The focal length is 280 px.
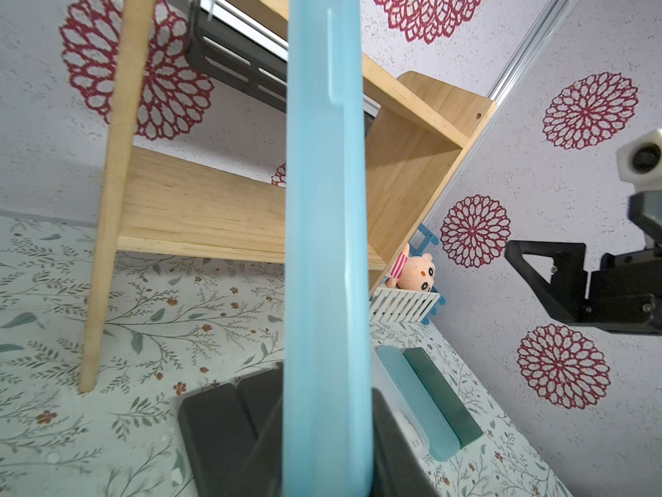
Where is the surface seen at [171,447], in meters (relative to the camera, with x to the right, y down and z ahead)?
(-0.182, 0.214, 0.324)

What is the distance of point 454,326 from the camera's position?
85.6 cm

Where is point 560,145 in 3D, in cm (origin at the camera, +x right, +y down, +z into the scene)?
(58.3, -24.6, 68.5)

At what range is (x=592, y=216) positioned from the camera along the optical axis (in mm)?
629

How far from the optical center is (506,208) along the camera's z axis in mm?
769

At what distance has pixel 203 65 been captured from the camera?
0.425m

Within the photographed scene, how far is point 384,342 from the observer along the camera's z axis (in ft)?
2.113

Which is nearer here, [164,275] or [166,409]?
[166,409]

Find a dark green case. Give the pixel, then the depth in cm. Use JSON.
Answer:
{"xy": [441, 394], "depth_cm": 58.8}

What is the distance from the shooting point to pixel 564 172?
67.4 cm

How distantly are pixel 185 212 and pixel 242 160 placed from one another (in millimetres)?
332

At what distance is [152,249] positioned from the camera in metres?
0.265

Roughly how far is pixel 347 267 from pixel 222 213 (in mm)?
340

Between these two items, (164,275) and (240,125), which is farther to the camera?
(240,125)

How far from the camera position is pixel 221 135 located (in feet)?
1.894

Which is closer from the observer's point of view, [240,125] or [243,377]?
[243,377]

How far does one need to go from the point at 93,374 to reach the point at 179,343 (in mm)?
110

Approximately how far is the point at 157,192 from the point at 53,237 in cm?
28.8
